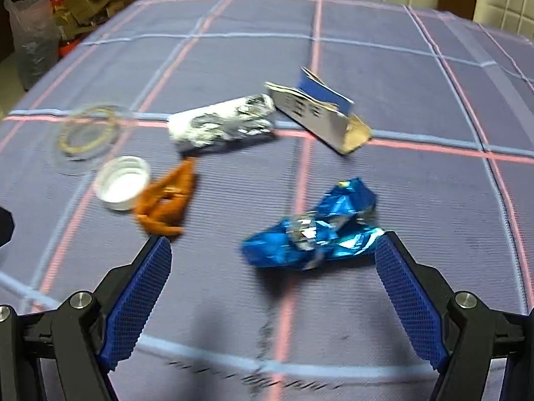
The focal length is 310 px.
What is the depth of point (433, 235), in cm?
17.1
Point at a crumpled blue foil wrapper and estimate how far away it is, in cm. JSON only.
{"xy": [314, 230], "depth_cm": 14.6}
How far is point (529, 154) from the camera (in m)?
0.22
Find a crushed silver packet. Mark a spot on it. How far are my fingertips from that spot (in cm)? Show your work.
Where the fingertips would meet: pixel (275, 245), depth ≈ 12.9 cm
Crushed silver packet: pixel (221, 127), depth ≈ 21.1 cm
Forward = object depth - fingertip depth = 21.1 - 12.9 = 8.2 cm
Right of the fingertips ≈ -3.7 cm
Down from the fingertips ≈ -5.9 cm
Distance = sqrt(forward^2 + right^2 + down^2) = sqrt(8.2^2 + (-3.7)^2 + (-5.9)^2) = 10.8 cm
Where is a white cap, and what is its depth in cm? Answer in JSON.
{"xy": [122, 182], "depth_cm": 19.5}
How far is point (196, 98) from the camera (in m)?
0.27
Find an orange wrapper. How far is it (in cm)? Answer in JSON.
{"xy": [169, 202], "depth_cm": 18.1}
